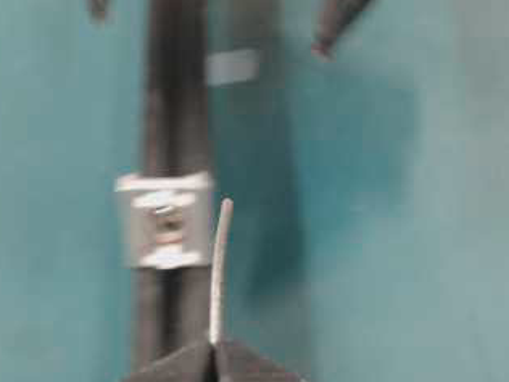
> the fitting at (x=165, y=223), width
2.0 centimetres
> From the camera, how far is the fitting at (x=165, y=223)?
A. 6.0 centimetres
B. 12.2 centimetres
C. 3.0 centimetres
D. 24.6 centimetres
D. 24.6 centimetres
